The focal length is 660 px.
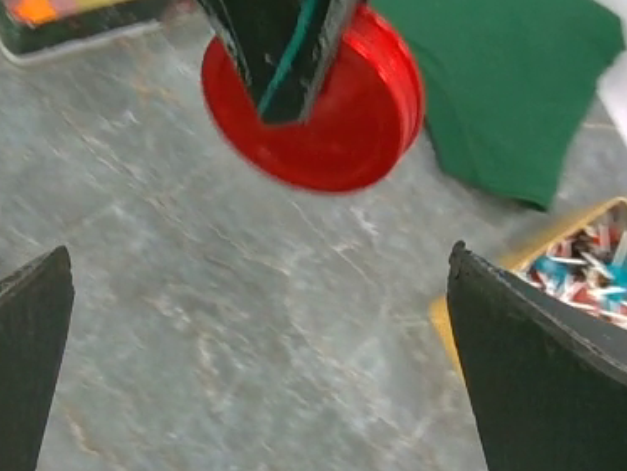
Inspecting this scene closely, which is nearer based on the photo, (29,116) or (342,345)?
(29,116)

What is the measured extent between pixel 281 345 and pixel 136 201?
0.132 meters

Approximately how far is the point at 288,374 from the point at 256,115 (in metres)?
0.277

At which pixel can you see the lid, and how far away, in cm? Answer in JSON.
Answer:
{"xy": [321, 108], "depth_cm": 17.6}

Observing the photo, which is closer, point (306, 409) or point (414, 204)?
point (306, 409)

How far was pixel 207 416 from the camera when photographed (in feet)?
1.328

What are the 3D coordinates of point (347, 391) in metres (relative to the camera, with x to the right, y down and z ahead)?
(0.021, 0.102, 0.451)

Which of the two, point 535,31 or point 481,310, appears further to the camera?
point 535,31

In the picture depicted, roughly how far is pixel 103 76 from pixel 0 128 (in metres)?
0.073

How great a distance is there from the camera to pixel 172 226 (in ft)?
1.358

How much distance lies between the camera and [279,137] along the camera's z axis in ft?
0.616

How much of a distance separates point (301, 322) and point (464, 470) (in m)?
0.160

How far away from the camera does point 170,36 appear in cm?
43.5

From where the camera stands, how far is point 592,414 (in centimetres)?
8.9

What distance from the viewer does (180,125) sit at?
0.428 meters

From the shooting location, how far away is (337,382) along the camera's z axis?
44.8cm

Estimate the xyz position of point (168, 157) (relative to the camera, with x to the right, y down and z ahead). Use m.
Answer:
(-0.094, -0.051, 0.420)

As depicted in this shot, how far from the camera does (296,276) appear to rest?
448 millimetres
